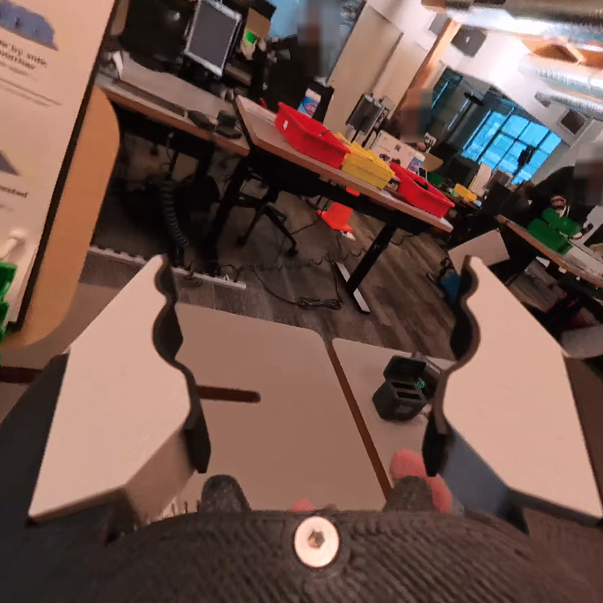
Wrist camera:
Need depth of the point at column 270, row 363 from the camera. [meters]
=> Approximately 0.589 m.
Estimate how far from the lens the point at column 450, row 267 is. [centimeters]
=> About 400.3 cm.
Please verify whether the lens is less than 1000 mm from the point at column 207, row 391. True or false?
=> True.
